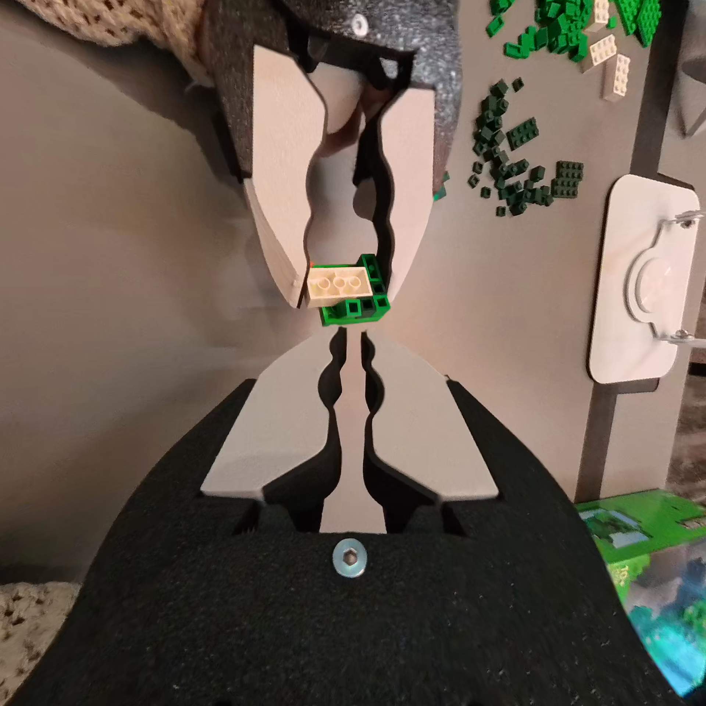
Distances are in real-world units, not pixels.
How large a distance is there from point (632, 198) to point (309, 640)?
0.461 m

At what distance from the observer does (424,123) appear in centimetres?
12.8

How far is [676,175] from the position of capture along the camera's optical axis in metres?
0.343

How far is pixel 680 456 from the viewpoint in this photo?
1716mm

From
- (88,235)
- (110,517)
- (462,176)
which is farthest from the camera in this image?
(462,176)

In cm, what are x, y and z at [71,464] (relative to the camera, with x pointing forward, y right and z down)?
(18.4, -17.5, 7.0)

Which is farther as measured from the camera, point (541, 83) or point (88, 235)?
point (541, 83)

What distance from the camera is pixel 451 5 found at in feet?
0.378

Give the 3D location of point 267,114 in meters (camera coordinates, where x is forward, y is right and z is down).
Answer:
(0.108, -0.031, -0.087)

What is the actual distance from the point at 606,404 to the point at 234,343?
0.425m

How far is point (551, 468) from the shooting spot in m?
0.341

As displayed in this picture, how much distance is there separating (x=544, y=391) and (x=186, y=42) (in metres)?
0.385

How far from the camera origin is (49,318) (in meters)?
0.171

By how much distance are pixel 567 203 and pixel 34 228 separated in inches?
16.46

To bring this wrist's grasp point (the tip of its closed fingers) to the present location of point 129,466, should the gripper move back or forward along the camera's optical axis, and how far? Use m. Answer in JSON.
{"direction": "forward", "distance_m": 0.052}

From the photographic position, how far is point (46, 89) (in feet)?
0.518

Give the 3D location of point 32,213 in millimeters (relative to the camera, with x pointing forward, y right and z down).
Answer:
(163, -176, -77)

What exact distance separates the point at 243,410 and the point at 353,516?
0.721ft

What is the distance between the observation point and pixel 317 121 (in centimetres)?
11.4

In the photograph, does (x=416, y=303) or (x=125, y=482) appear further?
(x=416, y=303)

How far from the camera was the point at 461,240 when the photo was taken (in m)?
0.259

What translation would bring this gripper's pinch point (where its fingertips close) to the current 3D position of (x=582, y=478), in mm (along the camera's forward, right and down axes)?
(220, 281, 163)

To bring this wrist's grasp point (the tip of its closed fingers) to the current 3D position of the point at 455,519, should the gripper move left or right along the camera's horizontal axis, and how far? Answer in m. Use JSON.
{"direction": "right", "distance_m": 0.020}

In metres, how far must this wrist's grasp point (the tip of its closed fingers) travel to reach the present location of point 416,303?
0.126

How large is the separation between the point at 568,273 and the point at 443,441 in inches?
12.82

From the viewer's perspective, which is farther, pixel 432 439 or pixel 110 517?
pixel 110 517

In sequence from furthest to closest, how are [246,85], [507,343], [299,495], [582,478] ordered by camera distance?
[582,478] → [507,343] → [246,85] → [299,495]
